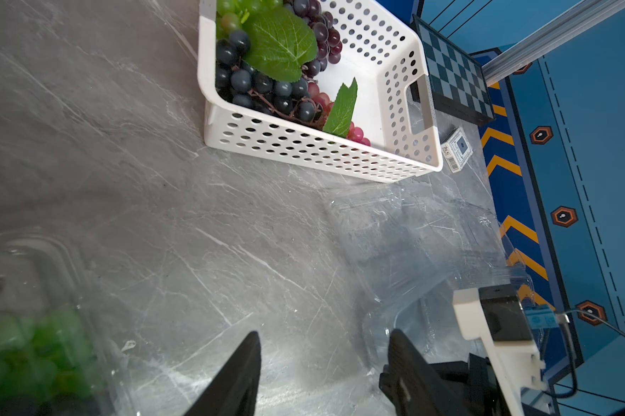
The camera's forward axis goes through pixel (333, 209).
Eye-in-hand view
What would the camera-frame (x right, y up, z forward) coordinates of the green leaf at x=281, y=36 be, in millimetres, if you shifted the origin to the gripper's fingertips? (-43, 205, 133)
